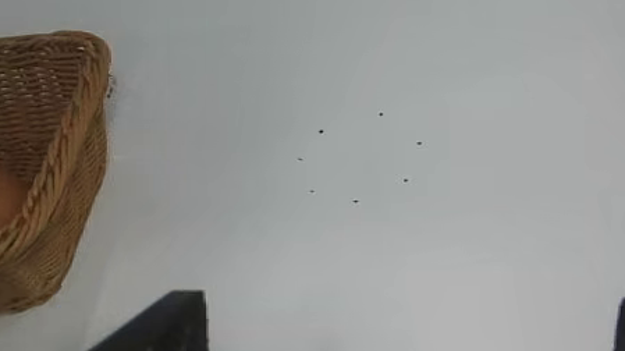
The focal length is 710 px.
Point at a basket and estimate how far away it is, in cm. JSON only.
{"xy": [34, 89], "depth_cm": 49.1}
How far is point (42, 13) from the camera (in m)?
0.654
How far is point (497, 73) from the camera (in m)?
0.556
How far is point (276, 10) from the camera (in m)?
0.635
